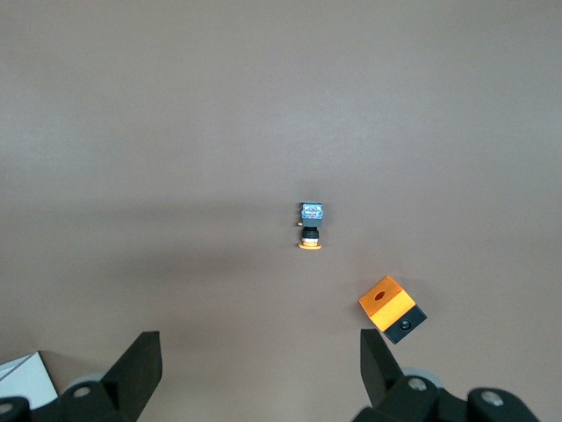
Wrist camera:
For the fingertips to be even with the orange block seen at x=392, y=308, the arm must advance 36.3 cm.
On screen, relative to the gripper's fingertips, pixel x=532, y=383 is lower.
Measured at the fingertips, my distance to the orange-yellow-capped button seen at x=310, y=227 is 41.6 cm.
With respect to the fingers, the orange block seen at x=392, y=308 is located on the right.
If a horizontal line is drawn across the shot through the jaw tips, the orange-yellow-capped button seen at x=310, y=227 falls above it.
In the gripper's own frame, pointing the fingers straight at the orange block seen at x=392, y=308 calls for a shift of 19.0 cm right and 13.7 cm down.
